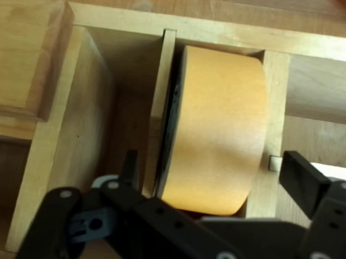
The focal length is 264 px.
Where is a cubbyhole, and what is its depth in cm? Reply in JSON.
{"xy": [275, 83], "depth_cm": 18.2}
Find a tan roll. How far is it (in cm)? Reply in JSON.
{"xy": [218, 132], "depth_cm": 15.3}
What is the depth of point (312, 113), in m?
0.29
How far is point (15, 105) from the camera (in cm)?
16.0
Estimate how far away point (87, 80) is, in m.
0.21
